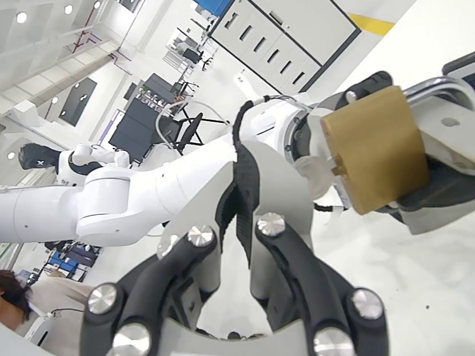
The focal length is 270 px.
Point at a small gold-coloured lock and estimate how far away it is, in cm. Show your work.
Location: (372, 136)
Endpoints: (355, 102), (398, 198)
Size in pixels = √((398 - 355)² + (198 - 102)²) = 105 px
True size ≈ 4.4 cm
Distance from the camera = focal length × true size / size in pixels = 270 × 4.4 / 105 = 11.3 cm
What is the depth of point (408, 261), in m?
0.272
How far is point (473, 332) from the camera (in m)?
0.200
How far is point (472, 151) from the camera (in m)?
0.091
